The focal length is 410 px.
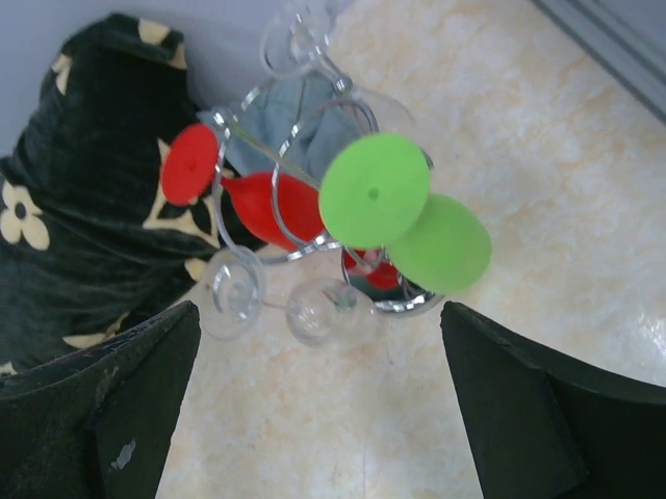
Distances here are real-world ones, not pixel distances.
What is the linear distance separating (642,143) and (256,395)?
0.535 metres

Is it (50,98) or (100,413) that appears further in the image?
(50,98)

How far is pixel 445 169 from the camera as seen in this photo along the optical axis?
494mm

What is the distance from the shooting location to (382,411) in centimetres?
46.4

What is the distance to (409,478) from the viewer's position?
0.431 meters

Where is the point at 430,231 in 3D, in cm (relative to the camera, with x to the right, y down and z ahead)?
(7.2, -1.6, 30.2)

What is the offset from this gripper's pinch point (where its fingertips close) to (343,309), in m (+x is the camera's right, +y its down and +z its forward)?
(0.014, 0.031, 0.226)

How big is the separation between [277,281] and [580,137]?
411mm

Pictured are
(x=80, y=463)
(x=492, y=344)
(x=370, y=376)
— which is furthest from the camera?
(x=370, y=376)

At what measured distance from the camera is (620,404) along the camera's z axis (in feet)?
0.198

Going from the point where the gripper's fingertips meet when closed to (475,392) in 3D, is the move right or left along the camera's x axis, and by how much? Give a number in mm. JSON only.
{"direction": "right", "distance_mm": 45}

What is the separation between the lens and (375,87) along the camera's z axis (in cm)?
58.1

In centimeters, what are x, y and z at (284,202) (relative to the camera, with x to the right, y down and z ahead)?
(-5.0, -5.3, 42.6)

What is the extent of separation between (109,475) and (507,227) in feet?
1.420

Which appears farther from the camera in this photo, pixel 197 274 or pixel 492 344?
pixel 197 274

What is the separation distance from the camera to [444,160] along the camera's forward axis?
0.498 meters

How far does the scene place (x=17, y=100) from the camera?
2.006 ft

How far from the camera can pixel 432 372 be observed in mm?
446

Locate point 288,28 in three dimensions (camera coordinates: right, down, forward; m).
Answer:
(-0.033, -0.168, 0.303)

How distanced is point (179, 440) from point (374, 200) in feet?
1.798

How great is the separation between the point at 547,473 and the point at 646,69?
48.5 centimetres

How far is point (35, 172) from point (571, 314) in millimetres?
676

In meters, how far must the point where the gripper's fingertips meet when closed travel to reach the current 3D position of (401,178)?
0.125

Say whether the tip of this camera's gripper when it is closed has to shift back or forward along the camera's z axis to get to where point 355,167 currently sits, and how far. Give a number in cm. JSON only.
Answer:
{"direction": "forward", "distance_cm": 11.5}

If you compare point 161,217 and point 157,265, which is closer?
point 161,217

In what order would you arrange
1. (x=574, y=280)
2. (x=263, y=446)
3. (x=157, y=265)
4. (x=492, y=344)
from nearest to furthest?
(x=492, y=344) → (x=574, y=280) → (x=263, y=446) → (x=157, y=265)

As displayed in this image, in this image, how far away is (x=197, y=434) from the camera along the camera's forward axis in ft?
1.970
